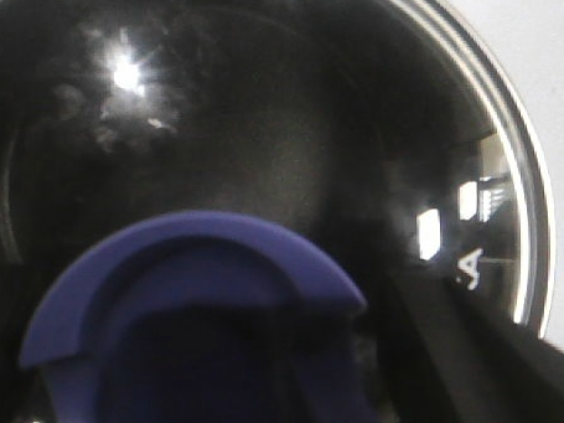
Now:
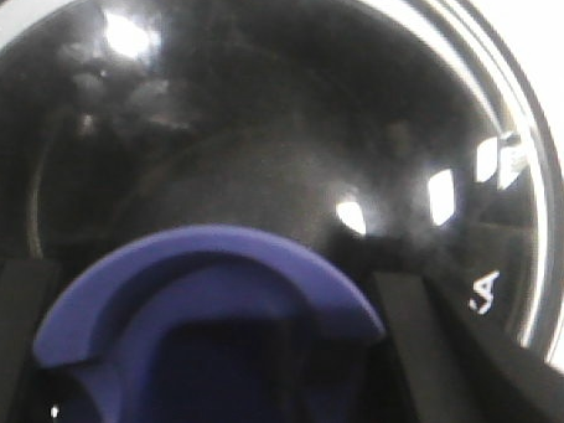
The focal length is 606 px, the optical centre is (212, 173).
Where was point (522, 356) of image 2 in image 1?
on the gripper
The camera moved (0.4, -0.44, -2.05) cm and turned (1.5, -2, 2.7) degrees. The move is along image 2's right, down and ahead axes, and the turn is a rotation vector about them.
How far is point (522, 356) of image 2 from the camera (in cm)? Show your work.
Match in image 1: it moves with the camera, so can't triangulate
Depth by eye ~ 8.1 cm
